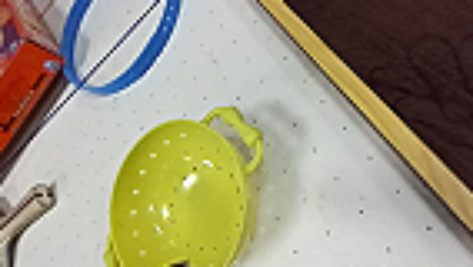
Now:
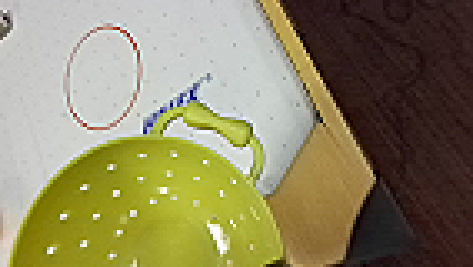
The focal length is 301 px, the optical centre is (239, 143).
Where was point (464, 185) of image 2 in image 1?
out of view
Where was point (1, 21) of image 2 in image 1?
[44, 198]
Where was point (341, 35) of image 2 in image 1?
hidden
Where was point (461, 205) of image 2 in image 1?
out of view
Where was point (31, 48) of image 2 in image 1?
[77, 233]
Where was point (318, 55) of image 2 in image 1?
hidden
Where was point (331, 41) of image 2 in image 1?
hidden
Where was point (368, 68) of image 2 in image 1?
hidden
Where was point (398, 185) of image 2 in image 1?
out of view
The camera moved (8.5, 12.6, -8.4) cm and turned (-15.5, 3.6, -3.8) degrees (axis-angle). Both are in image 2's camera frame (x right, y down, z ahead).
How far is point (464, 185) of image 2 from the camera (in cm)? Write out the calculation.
Match in image 1: out of view, so can't triangulate
Depth ≈ 80.4 cm
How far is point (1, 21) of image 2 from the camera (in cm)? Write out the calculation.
Match in image 1: (44, 198)
Lens distortion: small
With the camera's turn undone = (44, 198) rotated by (15.5, -3.6, 3.8) degrees = (17, 102)
Disparity in y = 102 - 21 = 81 px
Pixels from centre = 102 - 143 = -41 px
Depth = (focal length × move down - pixels from centre × move ahead) / disparity = (301 × 12.6 - (-41) × (-8.4)) / 81 = (3792.6 - 344.4) / 81 = 3448.2 / 81 = 42.6 cm
